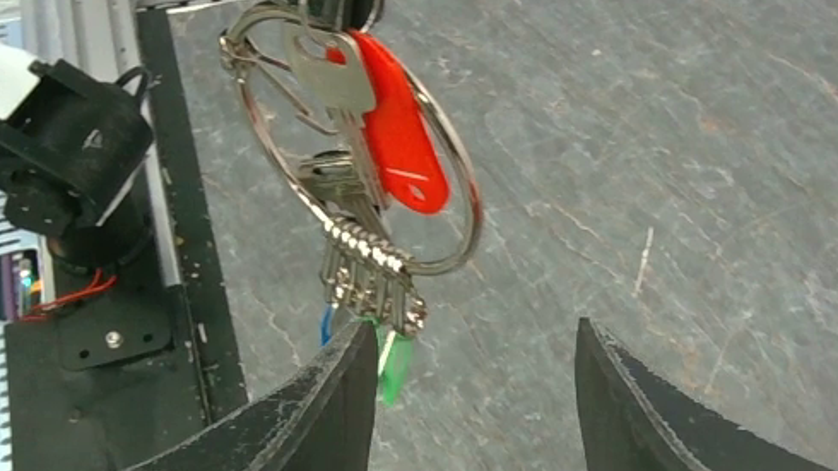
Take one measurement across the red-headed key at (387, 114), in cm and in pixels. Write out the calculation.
Actual size: about 4.4 cm
Edges: (357, 33), (425, 212)
Apparent size = sqrt((425 - 357)^2 + (212 - 33)^2) = 191 px
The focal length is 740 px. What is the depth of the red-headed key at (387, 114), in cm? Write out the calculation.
Depth = focal length * actual size / apparent size = 740 * 4.4 / 191 = 17.0 cm
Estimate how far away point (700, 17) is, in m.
0.749
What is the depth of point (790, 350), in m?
0.557
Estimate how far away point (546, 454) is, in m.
0.493
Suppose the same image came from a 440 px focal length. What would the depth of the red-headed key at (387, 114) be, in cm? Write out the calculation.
Depth = focal length * actual size / apparent size = 440 * 4.4 / 191 = 10.1 cm
